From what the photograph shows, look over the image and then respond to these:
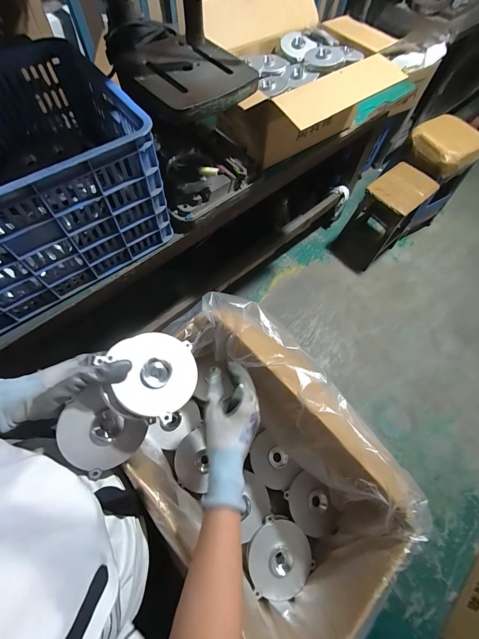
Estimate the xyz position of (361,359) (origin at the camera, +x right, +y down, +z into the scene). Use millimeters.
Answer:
(622, 206, 1420)

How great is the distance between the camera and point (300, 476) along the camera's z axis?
21.47 inches

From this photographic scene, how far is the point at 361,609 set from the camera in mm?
349

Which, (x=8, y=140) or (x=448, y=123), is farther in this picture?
(x=448, y=123)

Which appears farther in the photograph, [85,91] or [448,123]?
[448,123]

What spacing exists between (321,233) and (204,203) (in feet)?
3.732

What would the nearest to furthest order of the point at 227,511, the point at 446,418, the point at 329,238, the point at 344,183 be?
the point at 227,511 → the point at 446,418 → the point at 344,183 → the point at 329,238

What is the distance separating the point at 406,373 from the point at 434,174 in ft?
3.254

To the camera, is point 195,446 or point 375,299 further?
point 375,299

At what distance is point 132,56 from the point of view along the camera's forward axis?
645mm

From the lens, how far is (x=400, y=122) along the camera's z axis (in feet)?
5.520

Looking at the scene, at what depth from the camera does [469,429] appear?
1284mm

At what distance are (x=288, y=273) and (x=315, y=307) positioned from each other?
257 mm

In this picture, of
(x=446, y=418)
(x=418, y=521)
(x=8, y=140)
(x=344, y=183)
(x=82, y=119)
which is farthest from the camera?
(x=344, y=183)

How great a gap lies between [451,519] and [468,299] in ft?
3.650

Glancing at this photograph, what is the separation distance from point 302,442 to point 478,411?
4.530 feet

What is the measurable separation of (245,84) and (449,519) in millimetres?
1635

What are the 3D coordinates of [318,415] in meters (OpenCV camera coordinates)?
(0.119, 0.146, 0.421)

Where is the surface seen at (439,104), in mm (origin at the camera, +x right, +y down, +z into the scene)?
(1475, -1583, 2050)

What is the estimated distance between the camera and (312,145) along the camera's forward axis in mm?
968

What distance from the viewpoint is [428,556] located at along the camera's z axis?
106.7 cm

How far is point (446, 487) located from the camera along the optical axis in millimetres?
1169

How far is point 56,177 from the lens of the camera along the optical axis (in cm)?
47.5
